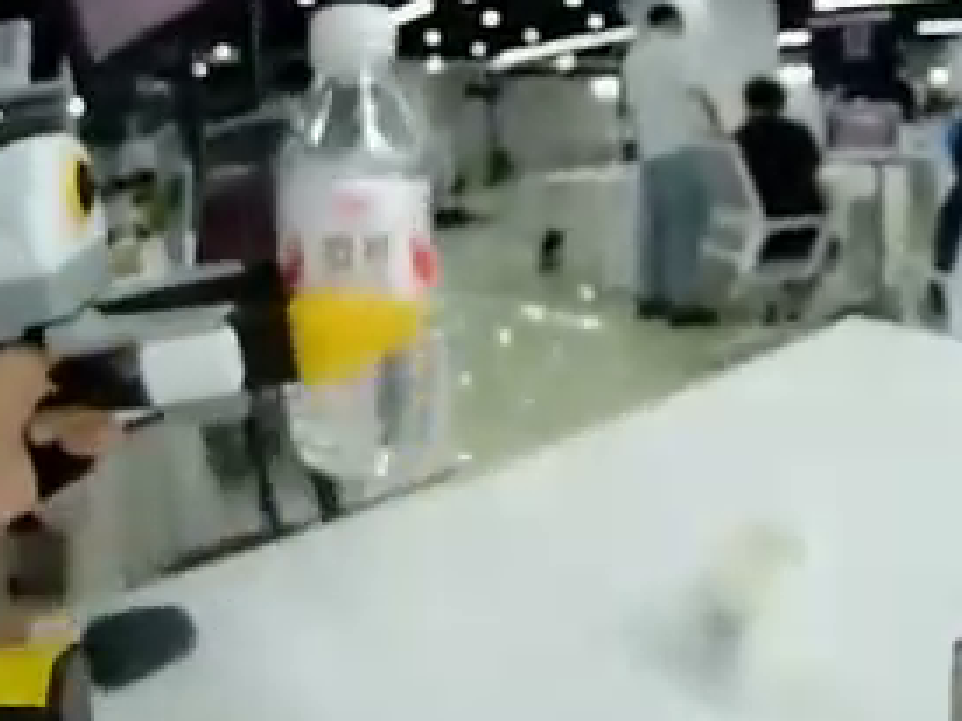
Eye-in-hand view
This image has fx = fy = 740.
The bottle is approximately 2.2 inches in width.
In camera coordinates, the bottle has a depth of 9.8 inches.
